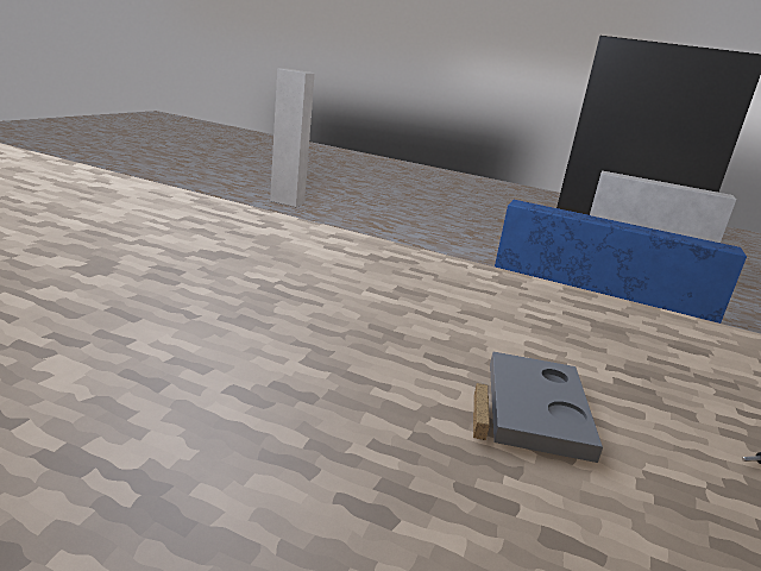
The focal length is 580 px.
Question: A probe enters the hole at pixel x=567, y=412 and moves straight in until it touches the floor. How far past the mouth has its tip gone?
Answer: About 0.004 m.

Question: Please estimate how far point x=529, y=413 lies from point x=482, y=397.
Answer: About 0.042 m.

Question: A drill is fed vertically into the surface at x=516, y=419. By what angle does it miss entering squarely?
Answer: About 0 degrees.

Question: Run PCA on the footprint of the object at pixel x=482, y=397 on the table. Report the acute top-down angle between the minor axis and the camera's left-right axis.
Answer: About 6 degrees.

